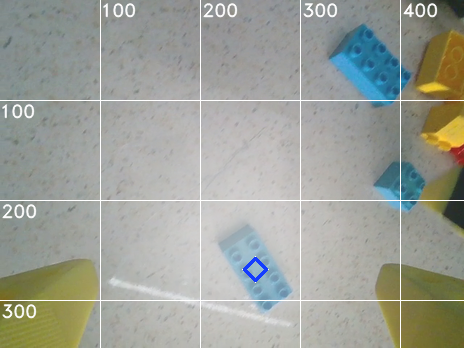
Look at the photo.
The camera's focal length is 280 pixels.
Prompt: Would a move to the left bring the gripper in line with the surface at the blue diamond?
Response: No.

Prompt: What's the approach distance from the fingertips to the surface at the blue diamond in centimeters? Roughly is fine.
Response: 9 centimeters.

